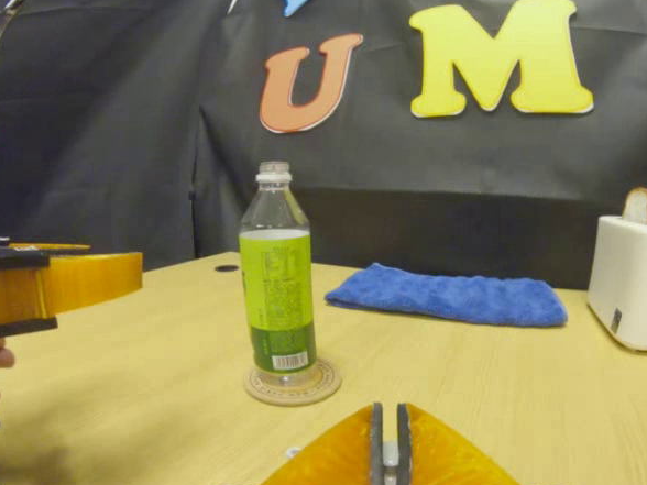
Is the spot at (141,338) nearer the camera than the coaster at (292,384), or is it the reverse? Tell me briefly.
Should be the coaster at (292,384).
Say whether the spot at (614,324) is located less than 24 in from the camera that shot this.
yes
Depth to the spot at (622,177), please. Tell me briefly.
It's 15.5 in away.
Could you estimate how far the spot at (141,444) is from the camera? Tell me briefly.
It's 7.7 in away.
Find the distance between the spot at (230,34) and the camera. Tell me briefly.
The spot at (230,34) sits about 37.9 in away.
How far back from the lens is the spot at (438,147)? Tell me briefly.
I'd say 23.6 in.
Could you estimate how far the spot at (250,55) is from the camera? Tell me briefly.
The spot at (250,55) sits about 35.9 in away.
